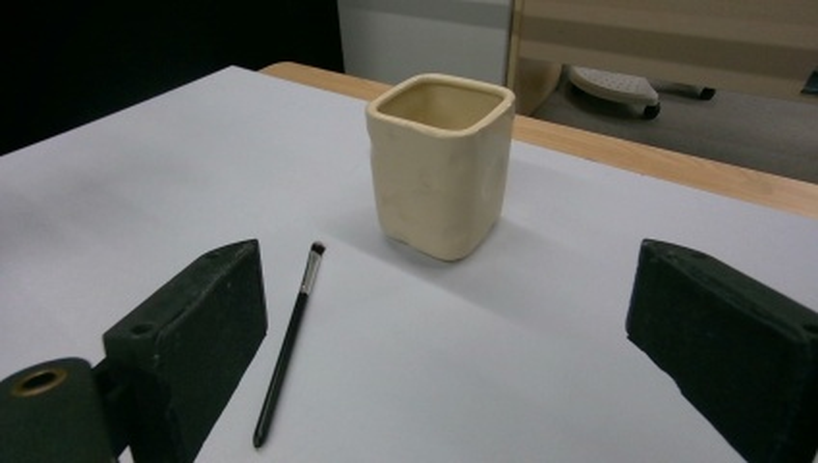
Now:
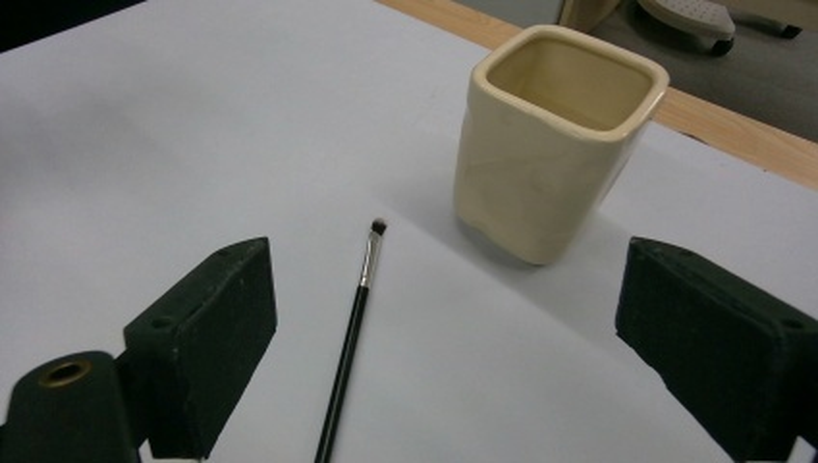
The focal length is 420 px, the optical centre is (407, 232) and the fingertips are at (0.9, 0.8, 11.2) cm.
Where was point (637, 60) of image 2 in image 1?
[493, 87]
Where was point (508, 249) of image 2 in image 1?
[425, 251]
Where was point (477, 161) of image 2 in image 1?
[383, 177]
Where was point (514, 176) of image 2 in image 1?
[409, 181]
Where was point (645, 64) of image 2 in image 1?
[498, 89]
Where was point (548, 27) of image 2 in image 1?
[430, 75]
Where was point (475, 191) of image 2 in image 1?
[390, 206]
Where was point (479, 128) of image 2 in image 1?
[379, 151]
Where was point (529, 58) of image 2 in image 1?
[421, 99]
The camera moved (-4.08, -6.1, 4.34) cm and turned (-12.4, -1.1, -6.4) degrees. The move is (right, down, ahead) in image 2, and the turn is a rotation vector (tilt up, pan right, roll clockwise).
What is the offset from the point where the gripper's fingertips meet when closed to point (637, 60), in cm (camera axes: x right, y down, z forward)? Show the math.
In image 1: (493, 87)
Lens distortion: small
With the camera's turn undone = (493, 87) rotated by (12.4, 1.1, 6.4) degrees = (534, -13)
Parallax in x = 534 − 637 = -103 px
Pixels from centre = 534 − 407 = 127 px
Depth = (focal length × move right − pixels from centre × move ahead) / parallax = (420 × (-4.08) − 127 × 4.34) / (-103) = (-1713.6 − 551.18) / (-103) = -2264.78 / (-103) = 22.0 cm
Right of the camera ≈ 12.2 cm
Down from the camera ≈ -9.1 cm
From the fingertips = (right, down, depth) − fingertips = (12.2, -9.1, 22.0) − (0.9, 0.8, 11.2) = (11.3, -9.9, 10.8) cm
Would the fingertips close on that exact spot? no
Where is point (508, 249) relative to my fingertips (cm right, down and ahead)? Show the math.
In image 1: (425, 251)
Lens distortion: small
With the camera's turn undone = (425, 251) rotated by (12.4, 1.1, 6.4) degrees = (436, 162)
Parallax in y = 162 − 249 = -87 px
Pixels from centre = 162 − 232 = -70 px
Depth = (focal length × move down − pixels from centre × move ahead) / parallax = (420 × (-6.1) − (-70) × 4.34) / (-87) = (-2562 − (-303.8)) / (-87) = -2258.2 / (-87) = 26.0 cm
Right of the camera = (x − centre x) × depth / focal length = (508 − 407) × 26.0 / 420 = 6.3 cm
Down from the camera = (y − centre y) × depth / focal length = (249 − 232) × 26.0 / 420 = 1.1 cm
From the fingertips = (right, down, depth) − fingertips = (6.3, 1.1, 26.0) − (0.9, 0.8, 11.2) = (5.4, 0.3, 14.8) cm
Would the fingertips close on that exact spot? no
